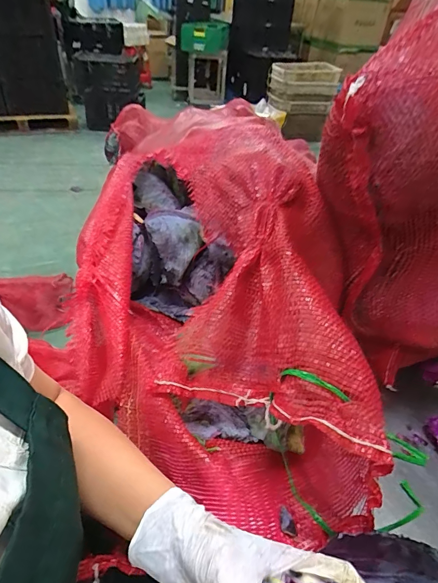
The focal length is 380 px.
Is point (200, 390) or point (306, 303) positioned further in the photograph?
point (200, 390)

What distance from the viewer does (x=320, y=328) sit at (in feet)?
1.14

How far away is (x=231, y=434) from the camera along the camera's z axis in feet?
1.34

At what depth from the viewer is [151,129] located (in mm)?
1633

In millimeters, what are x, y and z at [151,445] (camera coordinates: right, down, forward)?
(-75, 172, 388)

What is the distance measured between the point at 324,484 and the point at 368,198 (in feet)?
0.98

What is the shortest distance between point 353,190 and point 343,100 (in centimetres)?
8.3

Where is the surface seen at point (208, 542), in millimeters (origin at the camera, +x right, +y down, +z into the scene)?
(-8, 180, 242)

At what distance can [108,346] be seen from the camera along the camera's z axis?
1.434 feet

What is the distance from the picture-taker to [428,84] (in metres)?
0.32

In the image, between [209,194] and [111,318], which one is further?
[209,194]

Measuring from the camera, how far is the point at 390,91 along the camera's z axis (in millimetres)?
328

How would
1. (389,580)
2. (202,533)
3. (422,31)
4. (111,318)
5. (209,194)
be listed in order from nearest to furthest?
(202,533)
(389,580)
(422,31)
(111,318)
(209,194)

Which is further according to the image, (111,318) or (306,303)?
(111,318)

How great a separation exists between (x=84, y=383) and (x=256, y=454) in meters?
0.21

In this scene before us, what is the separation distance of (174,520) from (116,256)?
340 mm

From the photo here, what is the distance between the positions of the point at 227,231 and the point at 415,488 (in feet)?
1.24

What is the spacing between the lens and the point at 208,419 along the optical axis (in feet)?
1.38

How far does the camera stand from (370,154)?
1.153 ft

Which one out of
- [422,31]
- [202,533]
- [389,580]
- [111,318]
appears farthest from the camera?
[111,318]

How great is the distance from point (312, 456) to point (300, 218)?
279 mm

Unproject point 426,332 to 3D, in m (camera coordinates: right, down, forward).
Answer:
(0.248, 0.056, 0.461)

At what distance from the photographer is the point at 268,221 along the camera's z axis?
441 mm
